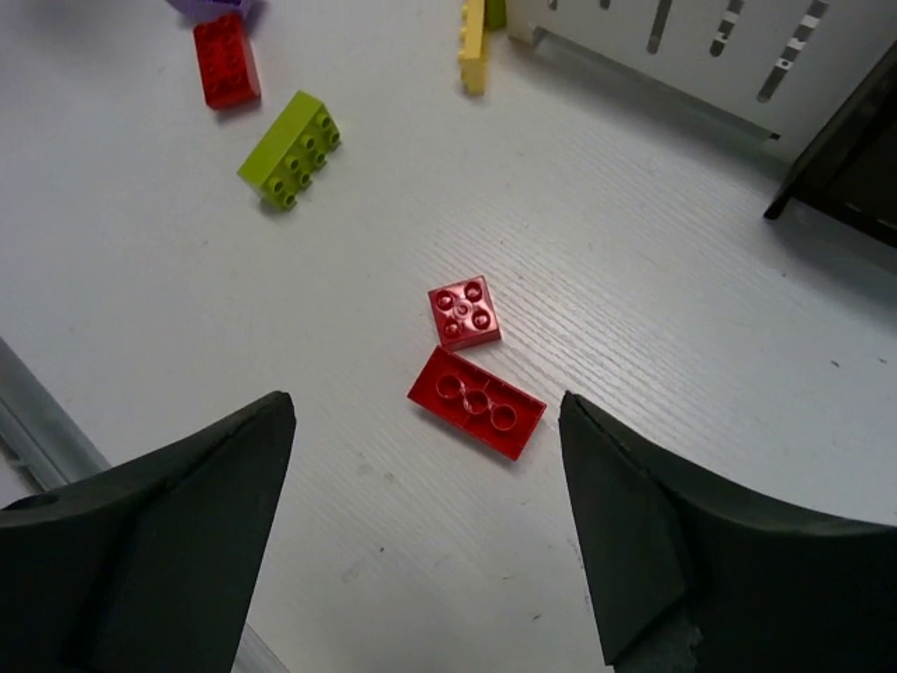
Check whether the lime green lego at <295, 147> sits less than 0.4m away from the jaw tips.
(a) Yes
(b) No
Answer:
(a) Yes
What is the forward (approach-axis) distance from the jaw tips to the long yellow lego at <474, 38>?
(a) 0.256m
(b) 0.167m
(c) 0.394m
(d) 0.108m
Answer:
(a) 0.256m
Lateral shift needed to align the end effector with the long yellow lego at <474, 38>, in m?
Answer:
Right 0.019m
